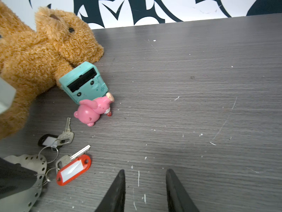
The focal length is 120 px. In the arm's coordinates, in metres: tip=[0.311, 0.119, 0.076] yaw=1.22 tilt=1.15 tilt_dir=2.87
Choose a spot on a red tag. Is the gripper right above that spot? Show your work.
Red tag: at (73, 170)
Spot straight below the gripper: (154, 186)
Gap right in the image: about -0.113 m
Gap up in the image: about 0.021 m
Image right, in the arm's axes = (cos(yaw), sin(yaw)) = (cos(1.22), sin(1.22)) = (0.344, 0.939)
Image up, in the arm's axes = (-sin(yaw), cos(yaw)) = (-0.939, 0.344)
Move = gap right * image right + gap up * image up = -0.113 * (0.344, 0.939) + 0.021 * (-0.939, 0.344) = (-0.059, -0.099) m
New position = tip + move = (0.311, 0.119) + (-0.059, -0.099) = (0.252, 0.020) m
Length of the move = sqrt((-0.059)^2 + (-0.099)^2) = 0.115 m
Lined up (within 0.02 m)? 0.115 >= 0.02, so no
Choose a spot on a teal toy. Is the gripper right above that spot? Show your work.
Teal toy: at (83, 82)
Spot straight below the gripper: (154, 186)
Gap right in the image: about -0.110 m
Gap up in the image: about 0.142 m
Image right, in the arm's axes = (cos(yaw), sin(yaw)) = (cos(1.22), sin(1.22)) = (0.344, 0.939)
Image up, in the arm's axes = (-sin(yaw), cos(yaw)) = (-0.939, 0.344)
Move = gap right * image right + gap up * image up = -0.110 * (0.344, 0.939) + 0.142 * (-0.939, 0.344) = (-0.171, -0.054) m
New position = tip + move = (0.311, 0.119) + (-0.171, -0.054) = (0.140, 0.065) m
Length of the move = sqrt((-0.171)^2 + (-0.054)^2) = 0.179 m
Lined up (within 0.02 m)? 0.179 >= 0.02, so no
